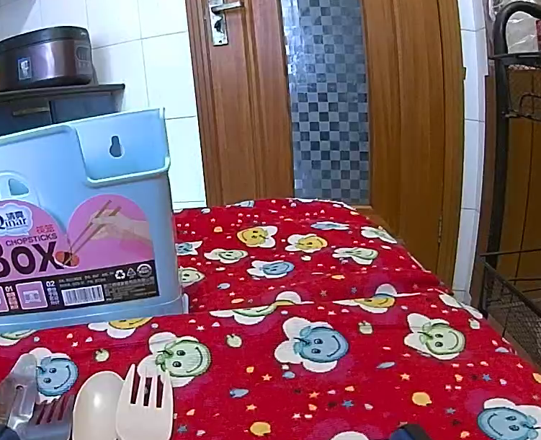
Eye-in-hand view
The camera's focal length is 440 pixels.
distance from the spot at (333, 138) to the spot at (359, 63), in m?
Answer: 0.260 m
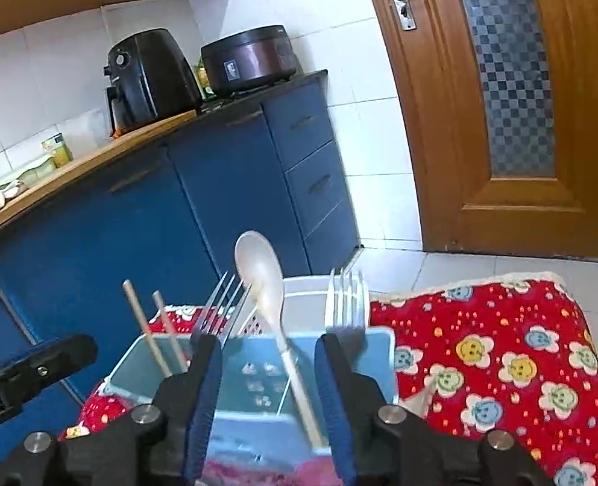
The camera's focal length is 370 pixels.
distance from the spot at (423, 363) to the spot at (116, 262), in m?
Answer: 0.604 m
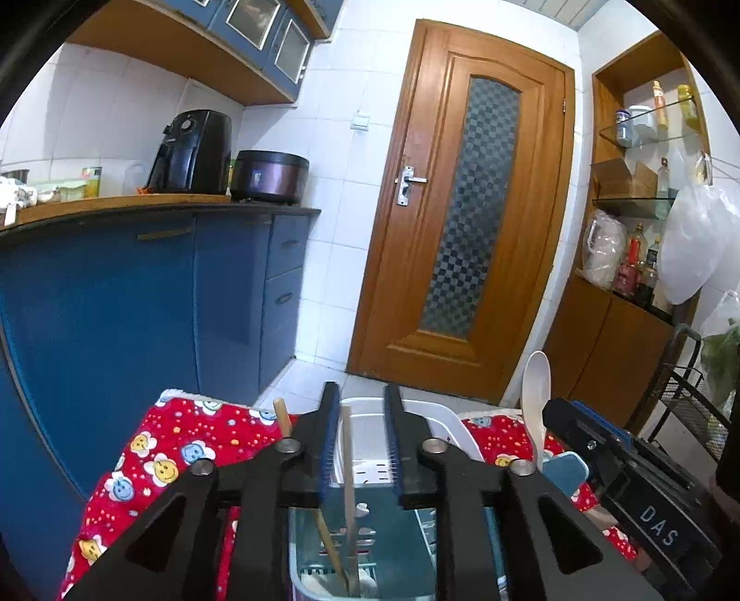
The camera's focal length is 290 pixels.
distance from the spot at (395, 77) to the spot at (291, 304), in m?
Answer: 1.201 m
